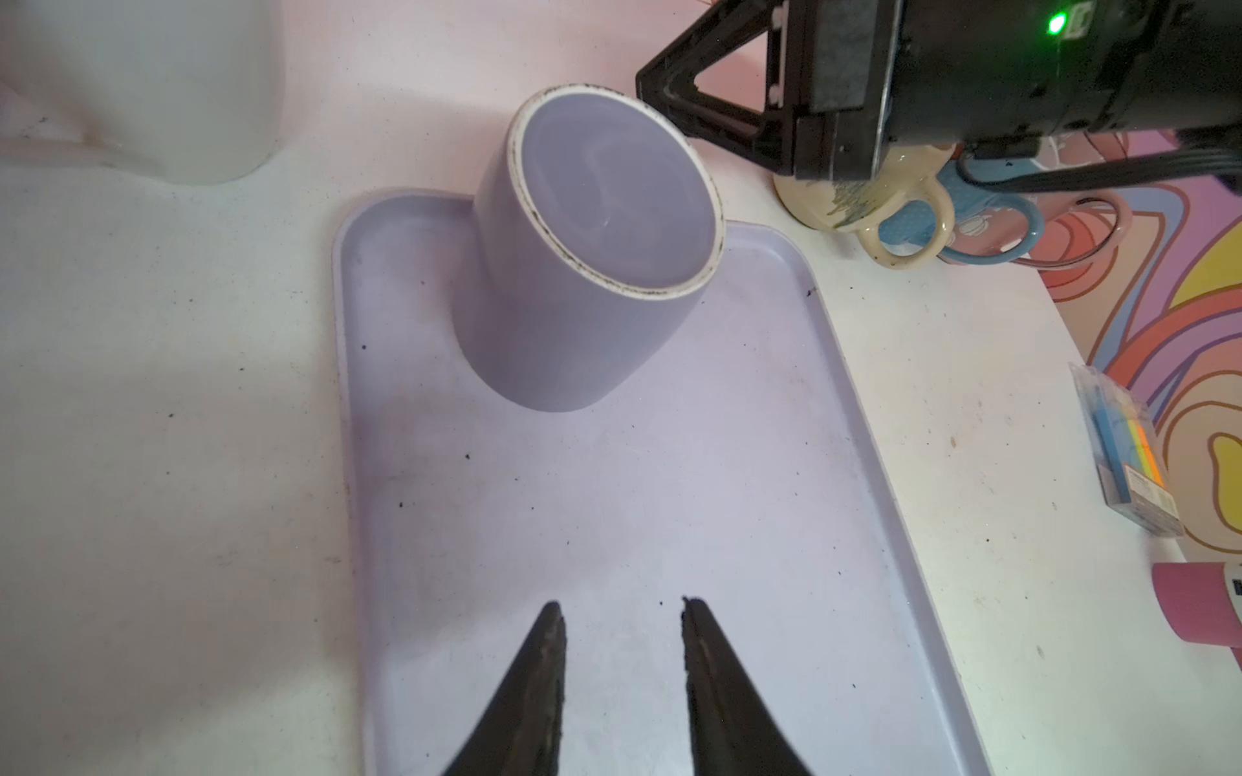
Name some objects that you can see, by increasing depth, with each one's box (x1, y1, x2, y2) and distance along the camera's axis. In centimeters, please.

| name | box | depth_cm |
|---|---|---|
| lavender mug | [452, 85, 725, 411] | 11.5 |
| lavender tray | [334, 191, 988, 776] | 22.7 |
| blue mug | [878, 161, 1045, 266] | 34.2 |

